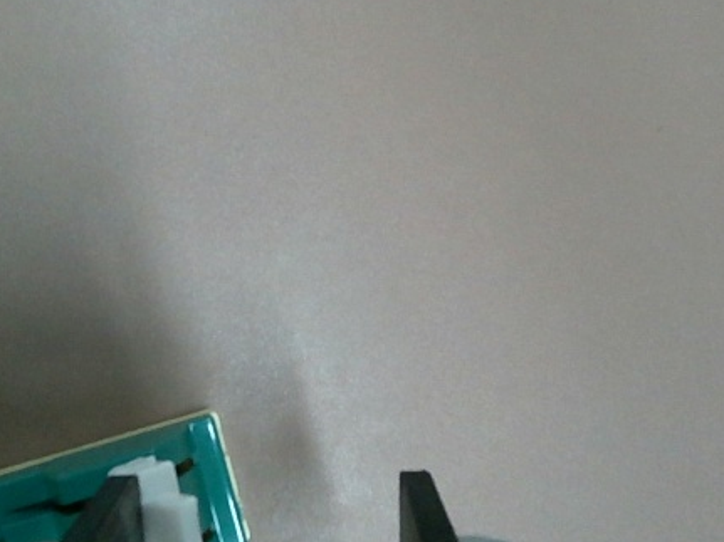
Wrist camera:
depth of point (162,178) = 235 mm
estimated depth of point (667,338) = 284 mm
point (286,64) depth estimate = 255 mm
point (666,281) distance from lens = 288 mm
